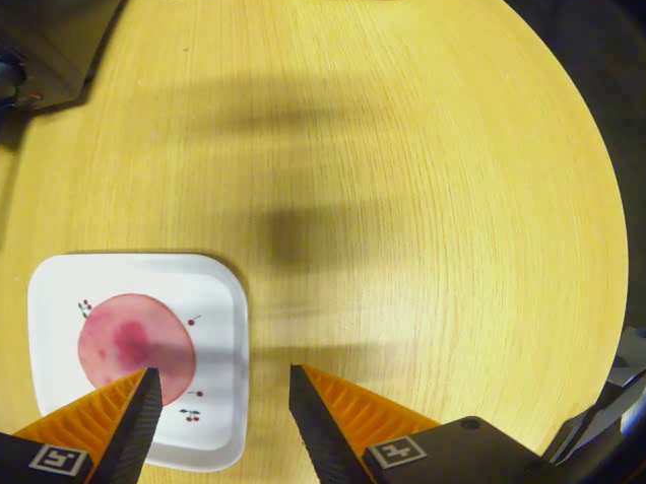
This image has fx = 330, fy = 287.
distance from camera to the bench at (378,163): 194 mm
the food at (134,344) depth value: 177 mm
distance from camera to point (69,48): 151 mm
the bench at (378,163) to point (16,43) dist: 244 mm
